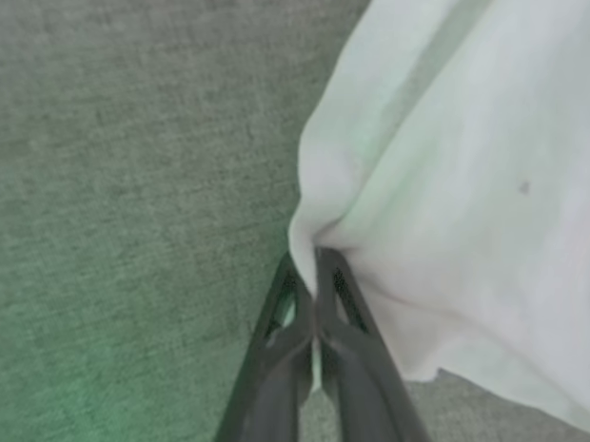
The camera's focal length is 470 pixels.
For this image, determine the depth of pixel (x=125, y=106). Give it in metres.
Looks like 0.079 metres.
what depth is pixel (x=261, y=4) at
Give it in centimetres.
It's about 7.8 centimetres away.
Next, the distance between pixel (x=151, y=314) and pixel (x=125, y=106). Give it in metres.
Close to 0.037 metres.
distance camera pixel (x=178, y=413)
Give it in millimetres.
93 millimetres from the camera.
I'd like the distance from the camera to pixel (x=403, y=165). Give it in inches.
Its depth is about 3.8 inches.
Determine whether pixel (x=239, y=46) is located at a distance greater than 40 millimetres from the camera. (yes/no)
Yes.
